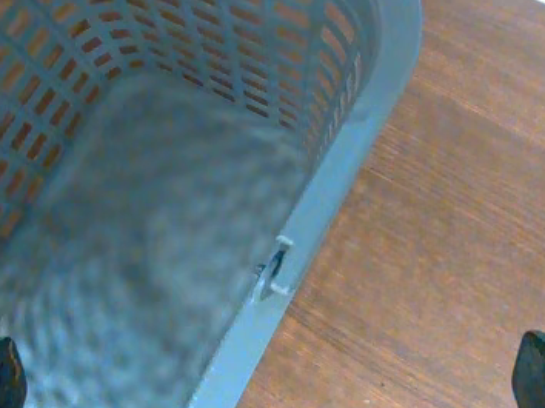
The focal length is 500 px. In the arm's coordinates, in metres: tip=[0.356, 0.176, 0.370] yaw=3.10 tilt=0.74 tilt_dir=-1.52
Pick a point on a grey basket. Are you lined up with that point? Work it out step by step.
Grey basket: pixel (91, 83)
Spot straight below the gripper: (304, 336)
Error right in the picture ≈ -0.202 m
Error up in the picture ≈ 0.230 m
Picture right, in the arm's axes = (cos(yaw), sin(yaw)) = (cos(3.10), sin(3.10)) = (-0.999, 0.042)
Picture up, in the arm's axes = (-sin(yaw), cos(yaw)) = (-0.042, -0.999)
Move = error right * picture right + error up * picture up = -0.202 * (-0.999, 0.042) + 0.230 * (-0.042, -0.999) = (0.192, -0.238) m
Target = tip + move = (0.356, 0.176) + (0.192, -0.238) = (0.548, -0.062) m
Length of the move = sqrt(0.192^2 + (-0.238)^2) = 0.306 m
Lined up (within 0.02 m)? 0.306 >= 0.02, so no
